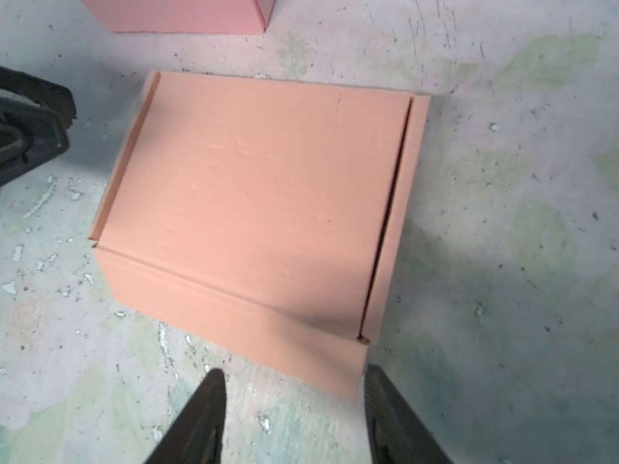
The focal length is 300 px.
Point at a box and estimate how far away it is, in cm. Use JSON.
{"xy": [246, 229], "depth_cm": 13.6}
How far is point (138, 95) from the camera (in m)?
0.23
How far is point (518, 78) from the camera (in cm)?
16.0
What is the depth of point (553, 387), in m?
0.13
